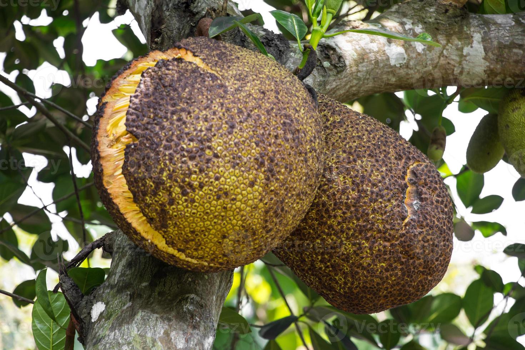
**how far away is the thin twig at column 78, row 199 from the camera in this shot
A) 1.158 meters
B) 0.538 meters
C) 0.250 meters**
A) 1.158 meters

**how far away is the green leaf at column 389, row 35 from the camera in this shot
A) 1.685 meters
B) 3.531 meters
C) 0.804 meters**
C) 0.804 meters

**how far away is the jackfruit at column 206, row 153 from the camera in this shot
A) 0.678 meters
B) 0.397 meters**
A) 0.678 meters

